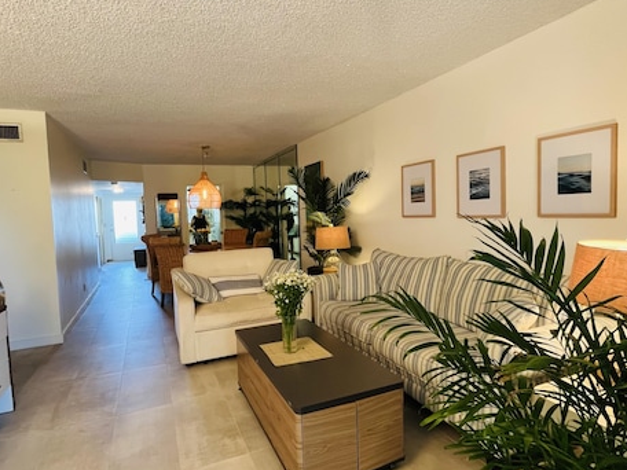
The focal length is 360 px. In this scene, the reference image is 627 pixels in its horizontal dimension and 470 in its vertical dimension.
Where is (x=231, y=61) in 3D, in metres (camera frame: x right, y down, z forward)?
(-0.62, -1.30, 2.67)

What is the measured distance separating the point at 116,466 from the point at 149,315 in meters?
3.13

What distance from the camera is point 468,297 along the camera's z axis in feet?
9.00

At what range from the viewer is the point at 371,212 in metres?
4.46

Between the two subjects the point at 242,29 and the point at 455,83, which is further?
the point at 455,83

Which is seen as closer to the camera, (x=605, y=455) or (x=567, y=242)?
(x=605, y=455)

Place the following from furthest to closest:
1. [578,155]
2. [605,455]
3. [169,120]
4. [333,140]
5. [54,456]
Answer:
1. [333,140]
2. [169,120]
3. [578,155]
4. [54,456]
5. [605,455]

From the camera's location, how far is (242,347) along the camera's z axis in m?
2.59

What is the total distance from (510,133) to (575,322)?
7.49 feet

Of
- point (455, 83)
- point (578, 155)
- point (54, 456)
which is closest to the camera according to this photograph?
point (54, 456)

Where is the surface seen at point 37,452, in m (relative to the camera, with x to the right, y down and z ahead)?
(-1.61, 1.27, 2.00)

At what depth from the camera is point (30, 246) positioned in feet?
11.9

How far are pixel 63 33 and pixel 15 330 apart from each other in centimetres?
312

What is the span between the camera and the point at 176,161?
7550 millimetres

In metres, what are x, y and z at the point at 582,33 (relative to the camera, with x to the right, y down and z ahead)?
(1.60, -1.21, 2.33)

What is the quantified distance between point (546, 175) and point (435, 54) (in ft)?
3.87

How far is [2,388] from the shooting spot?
2.22 metres

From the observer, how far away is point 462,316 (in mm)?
2735

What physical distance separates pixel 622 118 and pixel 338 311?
2.28 metres

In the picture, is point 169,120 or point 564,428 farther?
point 169,120

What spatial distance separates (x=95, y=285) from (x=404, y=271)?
19.0 feet

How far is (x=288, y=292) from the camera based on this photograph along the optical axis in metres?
2.31

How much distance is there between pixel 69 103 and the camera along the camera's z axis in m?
3.37
